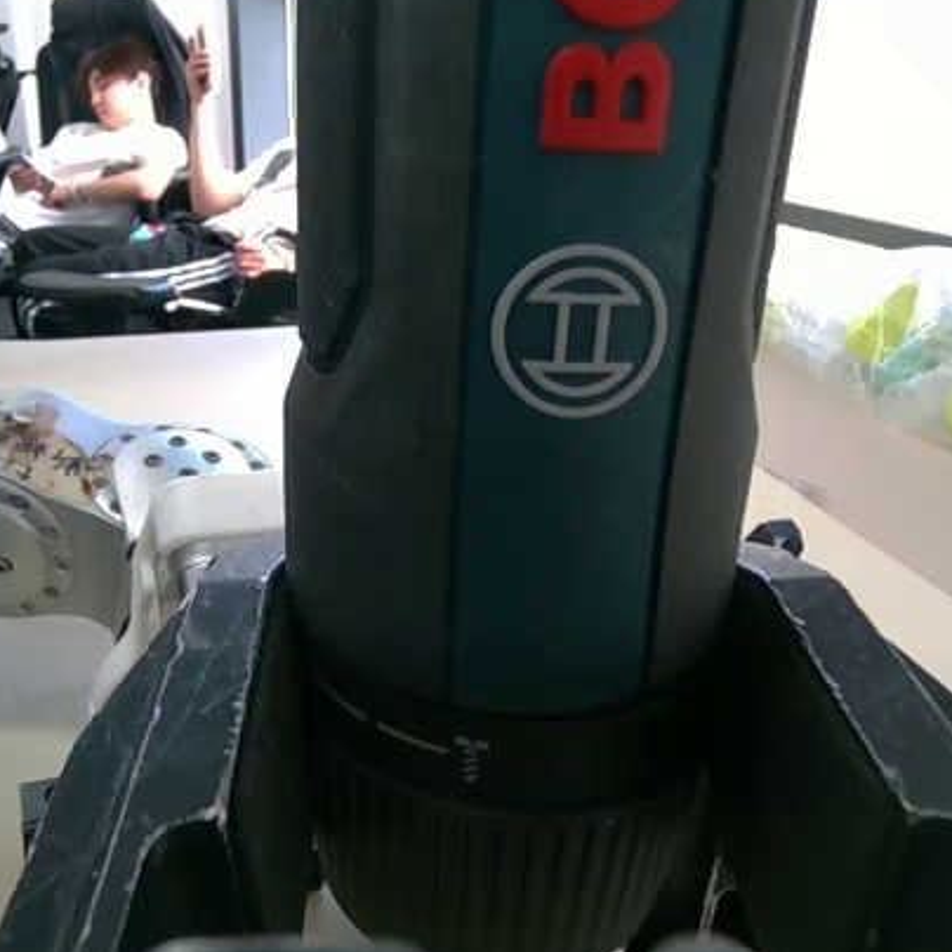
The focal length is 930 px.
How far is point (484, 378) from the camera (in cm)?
6.1
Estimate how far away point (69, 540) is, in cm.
25.8
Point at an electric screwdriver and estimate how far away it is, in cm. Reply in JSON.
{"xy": [550, 81], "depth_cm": 5.6}
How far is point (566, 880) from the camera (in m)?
0.076
